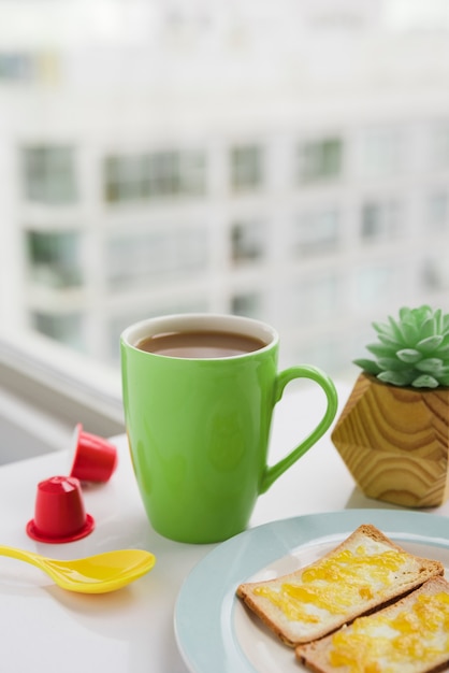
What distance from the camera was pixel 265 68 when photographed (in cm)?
854

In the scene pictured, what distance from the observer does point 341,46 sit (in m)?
7.54

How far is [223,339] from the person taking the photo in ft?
1.89

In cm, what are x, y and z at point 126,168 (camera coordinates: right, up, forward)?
(-125, 213, 1009)

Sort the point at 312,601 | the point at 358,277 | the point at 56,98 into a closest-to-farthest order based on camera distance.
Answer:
the point at 312,601 < the point at 56,98 < the point at 358,277

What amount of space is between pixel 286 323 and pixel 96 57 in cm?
498

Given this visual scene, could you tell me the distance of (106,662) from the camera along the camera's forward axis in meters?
0.43

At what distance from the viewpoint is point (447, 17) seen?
8.66 feet

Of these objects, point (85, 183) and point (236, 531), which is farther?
point (85, 183)

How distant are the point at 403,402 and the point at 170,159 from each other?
34.1 ft

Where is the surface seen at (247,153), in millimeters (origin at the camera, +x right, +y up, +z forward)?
(312, 2473, 10727)

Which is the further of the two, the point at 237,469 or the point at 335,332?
the point at 335,332

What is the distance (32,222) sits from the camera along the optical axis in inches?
372

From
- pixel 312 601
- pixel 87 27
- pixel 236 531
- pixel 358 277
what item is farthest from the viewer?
pixel 358 277

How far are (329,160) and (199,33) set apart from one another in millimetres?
3311

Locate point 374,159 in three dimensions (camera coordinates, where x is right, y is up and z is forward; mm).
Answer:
(1970, 2323, 10445)

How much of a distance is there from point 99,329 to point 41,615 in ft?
32.8

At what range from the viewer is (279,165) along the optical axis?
35.3 ft

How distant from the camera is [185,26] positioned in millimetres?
7848

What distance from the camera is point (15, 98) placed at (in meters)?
8.70

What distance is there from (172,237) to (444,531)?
10295 millimetres

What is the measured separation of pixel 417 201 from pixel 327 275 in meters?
1.89
